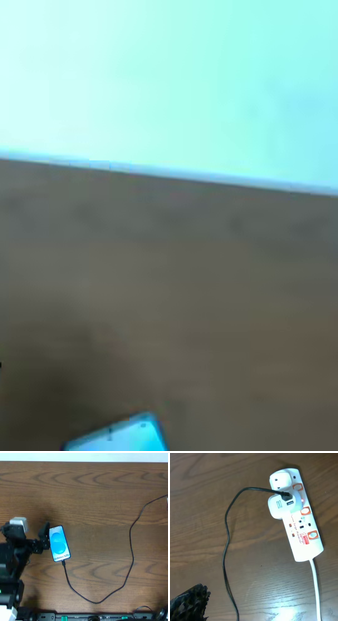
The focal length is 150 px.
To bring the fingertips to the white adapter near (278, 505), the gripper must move 0.4 centimetres to the right, 0.0 centimetres up and 23.0 centimetres forward.
